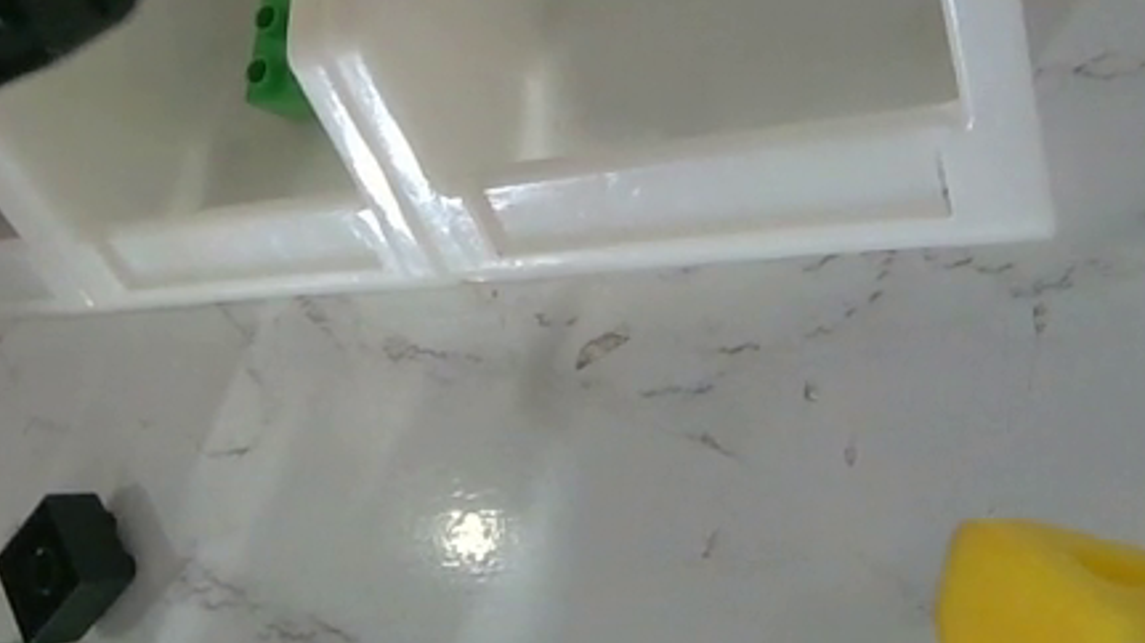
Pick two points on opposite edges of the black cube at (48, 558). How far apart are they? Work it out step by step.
Actual size ≈ 3.6 cm
Edges: (19, 529), (101, 611)
Apparent size = sqrt((101 - 19)^2 + (611 - 529)^2) = 116 px
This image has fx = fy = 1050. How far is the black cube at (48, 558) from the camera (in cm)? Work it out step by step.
Depth = focal length * actual size / apparent size = 1050 * 3.6 / 116 = 32.6 cm
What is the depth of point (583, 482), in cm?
24.2
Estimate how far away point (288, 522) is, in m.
0.288
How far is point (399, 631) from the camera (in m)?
0.261
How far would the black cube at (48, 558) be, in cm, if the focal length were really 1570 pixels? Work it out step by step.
Depth = focal length * actual size / apparent size = 1570 * 3.6 / 116 = 48.7 cm
